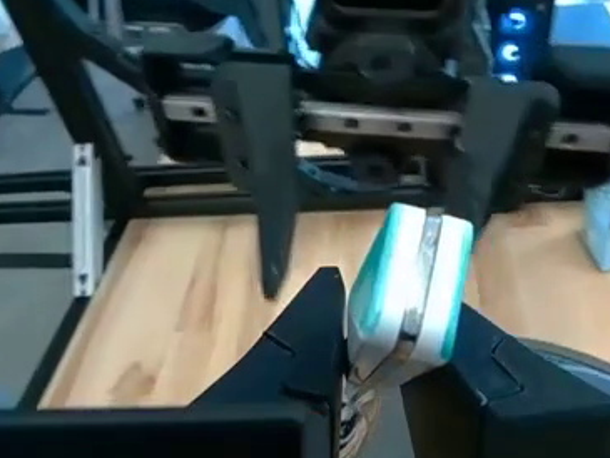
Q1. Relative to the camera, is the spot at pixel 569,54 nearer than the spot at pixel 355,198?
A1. Yep

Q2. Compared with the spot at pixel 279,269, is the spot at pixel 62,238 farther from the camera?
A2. Yep

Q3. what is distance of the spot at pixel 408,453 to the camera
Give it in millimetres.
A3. About 391 mm

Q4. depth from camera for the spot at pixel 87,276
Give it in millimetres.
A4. About 565 mm

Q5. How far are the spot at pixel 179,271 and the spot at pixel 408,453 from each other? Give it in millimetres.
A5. About 291 mm

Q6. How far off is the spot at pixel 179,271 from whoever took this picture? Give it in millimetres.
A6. About 564 mm

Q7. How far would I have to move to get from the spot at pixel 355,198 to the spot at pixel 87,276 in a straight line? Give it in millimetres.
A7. About 289 mm

